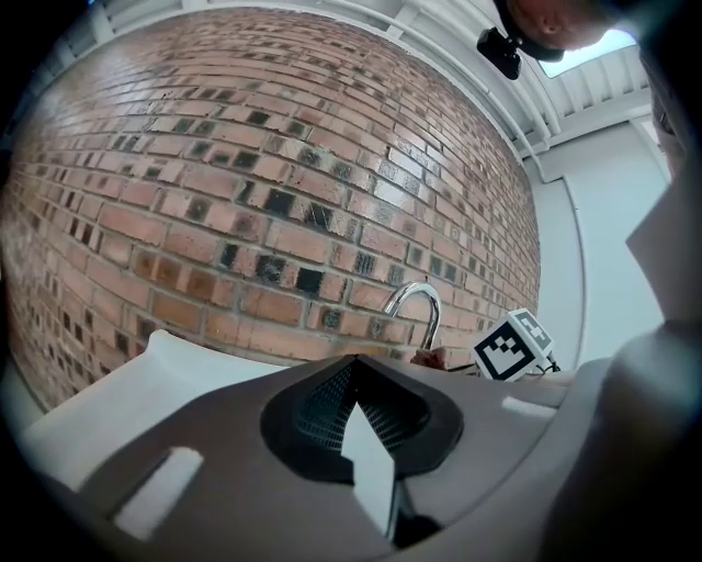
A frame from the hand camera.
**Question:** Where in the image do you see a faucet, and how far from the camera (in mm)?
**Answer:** [434, 311], 305 mm

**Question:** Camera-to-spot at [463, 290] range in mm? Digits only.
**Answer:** 455

